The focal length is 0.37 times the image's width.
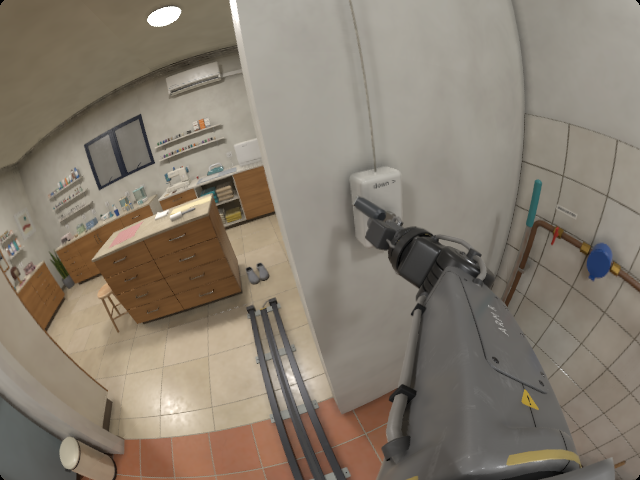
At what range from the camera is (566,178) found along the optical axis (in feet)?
1.696

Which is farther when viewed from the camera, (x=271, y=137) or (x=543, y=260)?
(x=543, y=260)

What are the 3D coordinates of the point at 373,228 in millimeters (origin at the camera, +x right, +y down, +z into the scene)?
(74, -16, 325)

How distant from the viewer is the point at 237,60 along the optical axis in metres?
2.744

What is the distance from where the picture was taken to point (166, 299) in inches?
71.42

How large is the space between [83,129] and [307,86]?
4442mm

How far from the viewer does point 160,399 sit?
3.953ft

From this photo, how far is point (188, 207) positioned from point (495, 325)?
218.7cm

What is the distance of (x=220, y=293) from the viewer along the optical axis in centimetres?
198.9

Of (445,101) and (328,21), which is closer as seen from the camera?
(328,21)

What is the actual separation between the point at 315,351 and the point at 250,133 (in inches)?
126.87

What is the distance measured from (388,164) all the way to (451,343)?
0.470 metres

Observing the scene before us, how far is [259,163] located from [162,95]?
6.391ft

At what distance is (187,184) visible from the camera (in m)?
3.029

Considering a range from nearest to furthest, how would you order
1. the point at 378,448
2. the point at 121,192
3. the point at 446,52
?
the point at 446,52 < the point at 378,448 < the point at 121,192

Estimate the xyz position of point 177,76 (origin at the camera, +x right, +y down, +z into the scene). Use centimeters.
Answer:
(-200.9, -230.5, 239.5)

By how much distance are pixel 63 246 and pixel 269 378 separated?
4.194m

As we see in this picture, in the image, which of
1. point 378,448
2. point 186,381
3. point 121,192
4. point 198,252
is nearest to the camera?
point 378,448

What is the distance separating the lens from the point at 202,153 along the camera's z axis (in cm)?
323.1

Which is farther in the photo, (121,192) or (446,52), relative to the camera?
(121,192)

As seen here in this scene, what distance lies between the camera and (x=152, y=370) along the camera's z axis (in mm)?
1427

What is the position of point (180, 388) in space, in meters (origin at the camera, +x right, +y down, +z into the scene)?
(-1.018, 1.083, 1.302)

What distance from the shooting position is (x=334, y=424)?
105.4 centimetres
